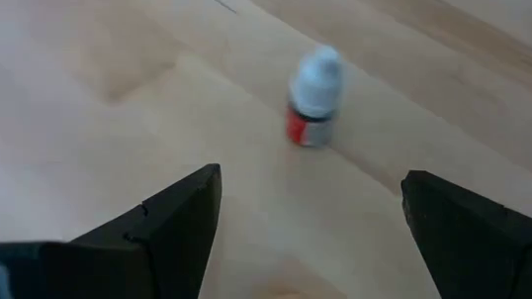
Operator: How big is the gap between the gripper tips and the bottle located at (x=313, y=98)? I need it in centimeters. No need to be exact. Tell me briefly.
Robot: About 3 cm from the bottle located at (x=313, y=98).
